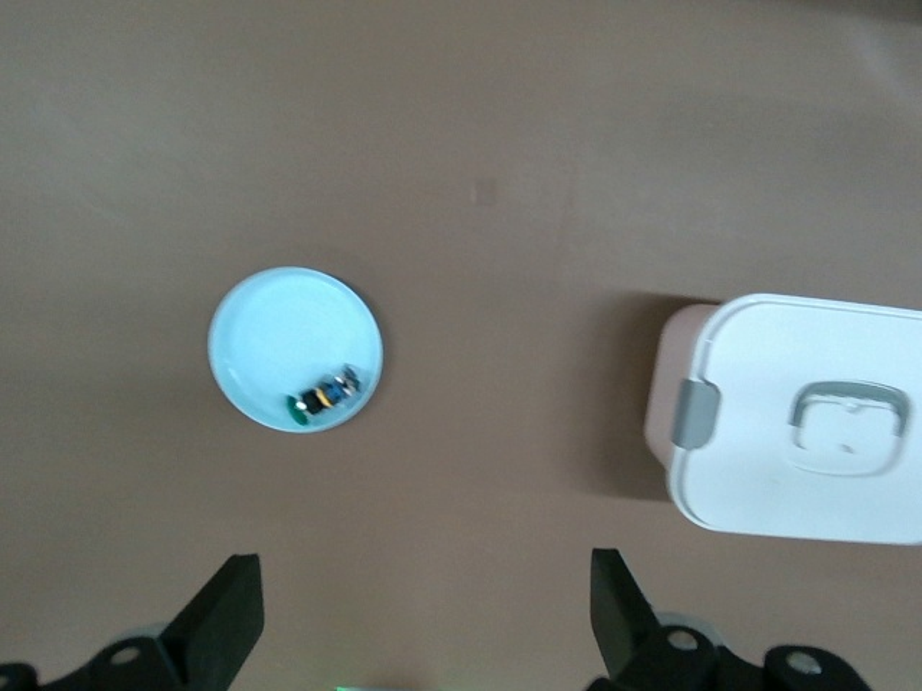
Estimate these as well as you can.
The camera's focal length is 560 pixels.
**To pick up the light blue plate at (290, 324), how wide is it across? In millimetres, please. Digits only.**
188

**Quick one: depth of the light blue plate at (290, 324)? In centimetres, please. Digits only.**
62.3

